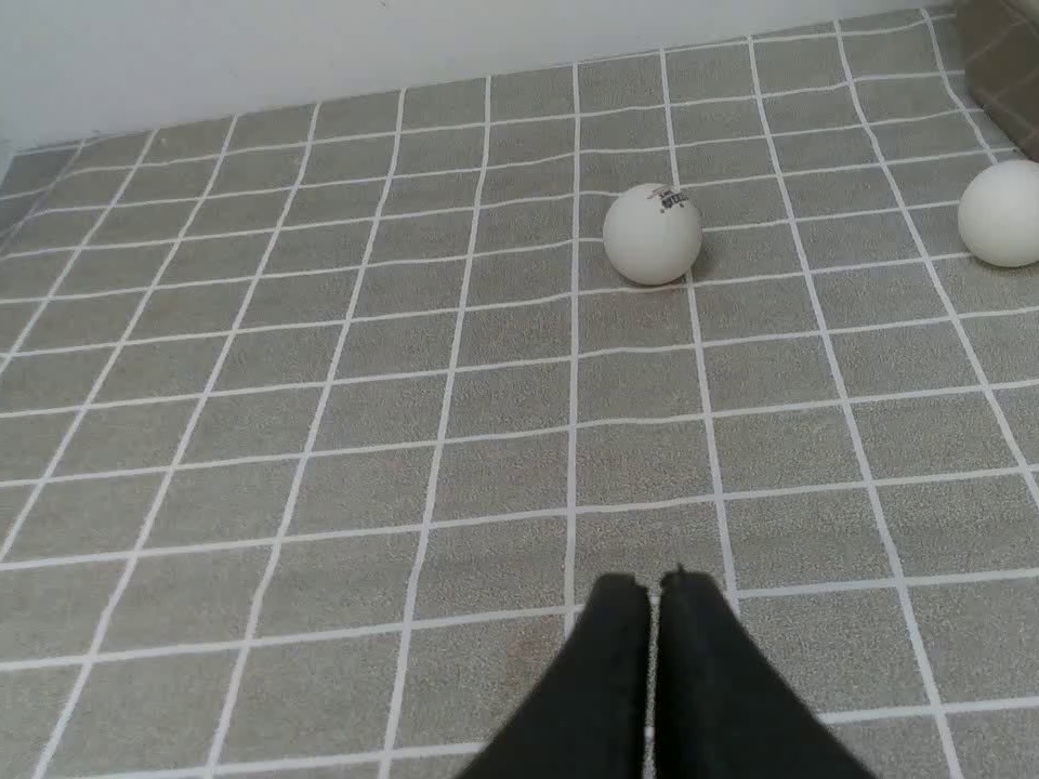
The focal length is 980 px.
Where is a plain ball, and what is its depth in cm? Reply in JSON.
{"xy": [1014, 201], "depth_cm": 36.0}
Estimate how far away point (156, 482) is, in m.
0.34
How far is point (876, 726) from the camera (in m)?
0.24
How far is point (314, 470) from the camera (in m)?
0.33
